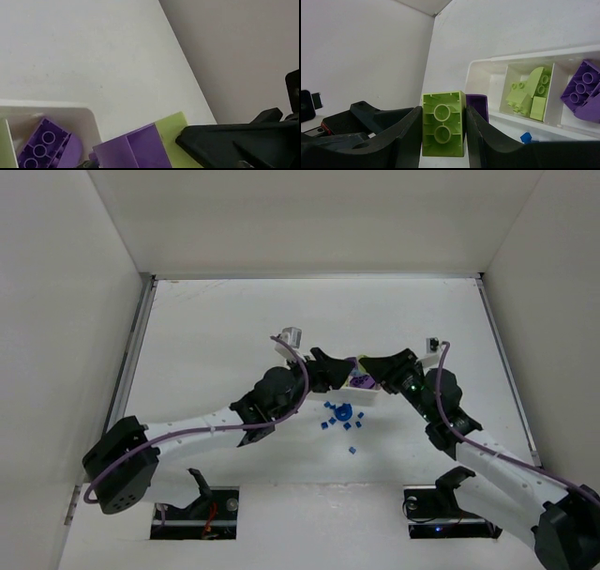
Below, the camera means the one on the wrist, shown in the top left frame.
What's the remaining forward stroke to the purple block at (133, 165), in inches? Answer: 0.6
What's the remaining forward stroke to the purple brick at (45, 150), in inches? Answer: 4.3
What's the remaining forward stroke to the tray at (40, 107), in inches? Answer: 5.2
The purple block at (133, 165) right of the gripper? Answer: no
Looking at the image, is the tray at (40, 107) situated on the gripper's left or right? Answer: left
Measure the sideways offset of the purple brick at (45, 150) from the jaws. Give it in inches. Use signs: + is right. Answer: -5.3
